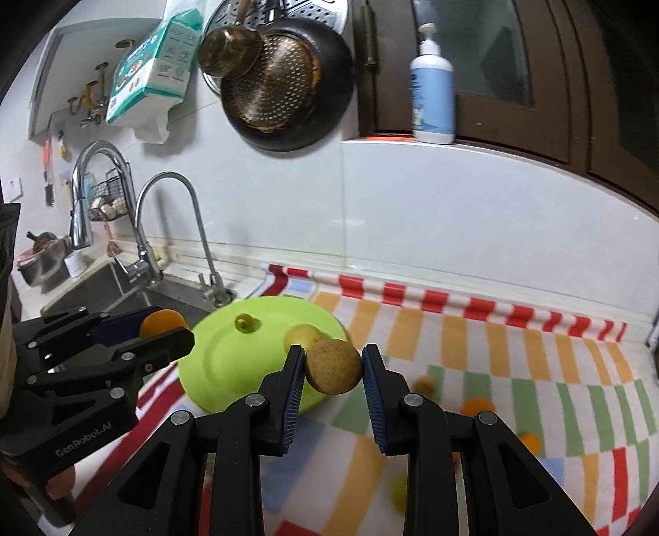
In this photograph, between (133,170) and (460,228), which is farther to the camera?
(133,170)

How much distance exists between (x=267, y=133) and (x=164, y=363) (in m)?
0.330

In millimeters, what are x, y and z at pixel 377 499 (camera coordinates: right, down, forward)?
(38, 187, 158)

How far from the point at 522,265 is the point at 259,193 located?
44.8 centimetres

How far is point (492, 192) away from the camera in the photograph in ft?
0.903

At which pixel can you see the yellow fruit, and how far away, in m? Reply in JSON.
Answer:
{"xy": [303, 336], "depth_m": 0.279}

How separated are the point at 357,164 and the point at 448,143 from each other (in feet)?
0.444

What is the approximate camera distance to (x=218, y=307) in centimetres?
44.1

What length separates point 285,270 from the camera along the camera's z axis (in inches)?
17.33

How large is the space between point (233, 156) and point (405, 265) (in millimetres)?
352

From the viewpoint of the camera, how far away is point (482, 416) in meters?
0.064

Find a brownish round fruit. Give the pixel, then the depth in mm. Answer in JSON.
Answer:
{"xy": [335, 366], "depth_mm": 110}

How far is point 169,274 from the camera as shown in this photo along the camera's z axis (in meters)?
0.548

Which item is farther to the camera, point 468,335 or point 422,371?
point 468,335

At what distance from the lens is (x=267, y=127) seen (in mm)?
303

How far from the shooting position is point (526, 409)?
206mm

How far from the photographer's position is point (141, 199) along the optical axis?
0.816ft

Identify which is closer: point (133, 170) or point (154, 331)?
point (154, 331)

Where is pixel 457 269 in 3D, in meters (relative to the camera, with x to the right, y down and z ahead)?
(0.188, -0.021, 0.352)
